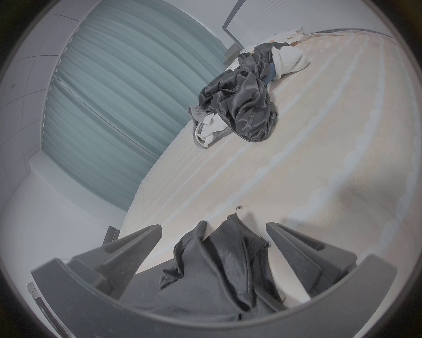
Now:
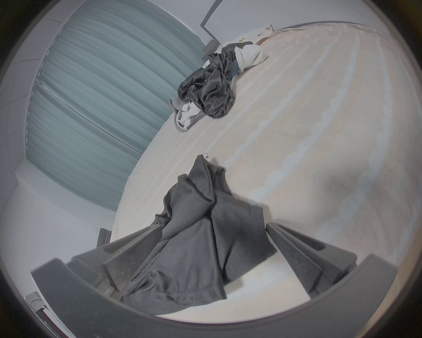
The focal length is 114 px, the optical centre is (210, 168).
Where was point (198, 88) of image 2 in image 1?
[227, 96]
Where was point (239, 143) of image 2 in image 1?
[296, 203]
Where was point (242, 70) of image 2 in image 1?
[279, 76]
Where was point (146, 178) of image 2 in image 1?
[156, 194]
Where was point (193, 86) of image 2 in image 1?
[220, 92]
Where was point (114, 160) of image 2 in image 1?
[128, 162]
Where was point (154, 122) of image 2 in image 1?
[172, 127]
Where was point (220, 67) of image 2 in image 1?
[254, 70]
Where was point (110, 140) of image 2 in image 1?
[126, 142]
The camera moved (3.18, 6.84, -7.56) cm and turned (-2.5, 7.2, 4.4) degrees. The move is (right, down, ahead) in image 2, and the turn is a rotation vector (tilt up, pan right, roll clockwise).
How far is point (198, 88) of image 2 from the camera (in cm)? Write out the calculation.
In image 1: (227, 96)
Lens distortion: too large to triangulate
Depth ≈ 29.1 cm
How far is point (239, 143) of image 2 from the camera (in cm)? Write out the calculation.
In image 1: (296, 203)
Lens distortion: too large to triangulate
Depth ≈ 19.0 cm
